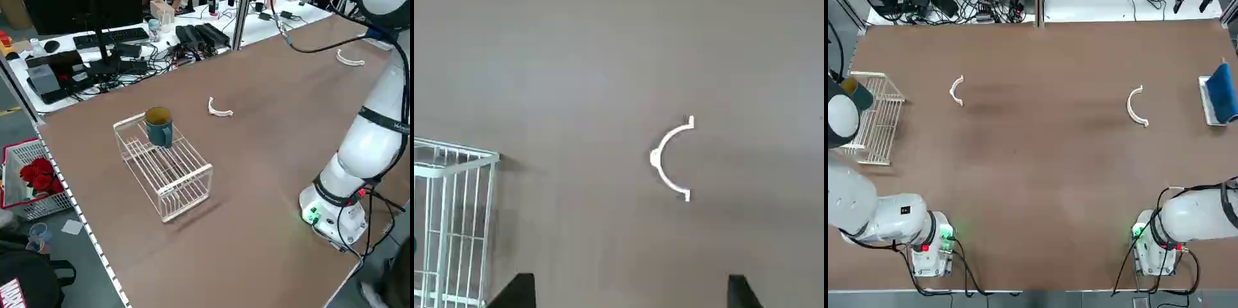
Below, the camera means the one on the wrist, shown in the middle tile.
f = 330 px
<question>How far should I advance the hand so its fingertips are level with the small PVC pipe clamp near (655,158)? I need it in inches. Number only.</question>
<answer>17.3</answer>
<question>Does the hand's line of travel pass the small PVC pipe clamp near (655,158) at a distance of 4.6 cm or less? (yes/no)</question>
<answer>Yes</answer>
